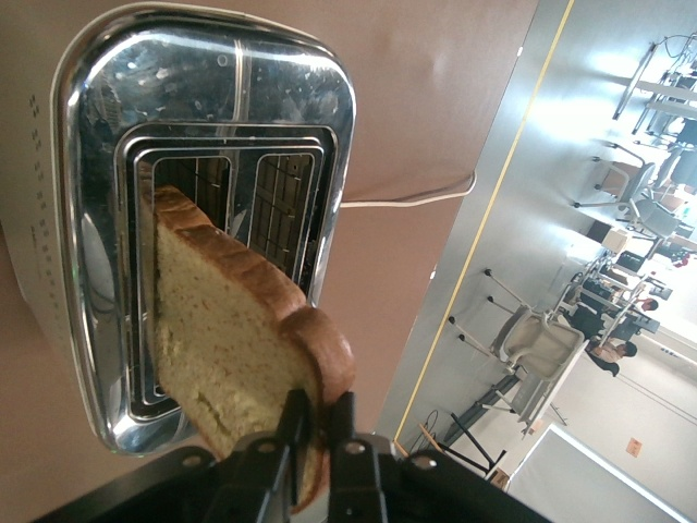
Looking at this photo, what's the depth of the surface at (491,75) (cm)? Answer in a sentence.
The surface at (491,75) appears at a camera distance of 66.3cm.
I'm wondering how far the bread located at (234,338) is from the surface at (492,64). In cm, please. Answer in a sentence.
Going straight from the surface at (492,64) to the bread located at (234,338) covers 64.2cm.
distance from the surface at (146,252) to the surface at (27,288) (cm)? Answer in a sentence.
The vector from the surface at (146,252) to the surface at (27,288) has a length of 15.4cm.
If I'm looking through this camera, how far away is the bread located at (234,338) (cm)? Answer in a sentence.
Relative to the camera, the bread located at (234,338) sits at a depth of 17.8cm.
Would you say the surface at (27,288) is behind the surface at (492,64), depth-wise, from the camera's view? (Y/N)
N
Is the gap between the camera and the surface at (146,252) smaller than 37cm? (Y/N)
Y
